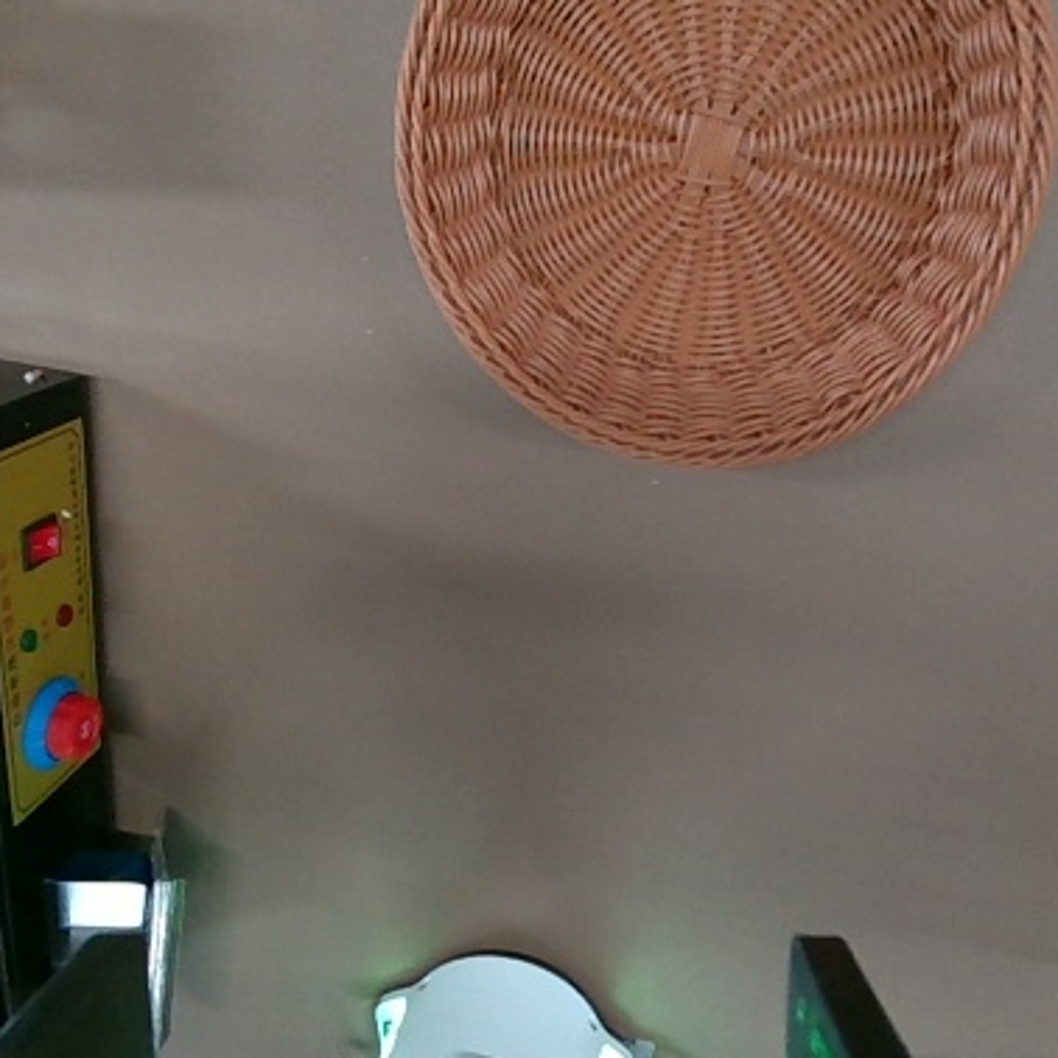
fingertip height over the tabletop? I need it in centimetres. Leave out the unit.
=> 45.9
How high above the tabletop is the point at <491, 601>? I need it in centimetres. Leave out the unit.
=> 0.0
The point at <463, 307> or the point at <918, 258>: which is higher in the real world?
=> point at <463, 307>
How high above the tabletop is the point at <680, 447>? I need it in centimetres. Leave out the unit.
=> 4.8
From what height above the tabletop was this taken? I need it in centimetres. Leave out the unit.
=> 58.3
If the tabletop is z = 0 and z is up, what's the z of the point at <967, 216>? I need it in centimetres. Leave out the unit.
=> 2.7
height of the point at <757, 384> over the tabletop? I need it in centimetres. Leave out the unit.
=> 1.7
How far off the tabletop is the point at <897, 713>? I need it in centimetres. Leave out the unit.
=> 0.0
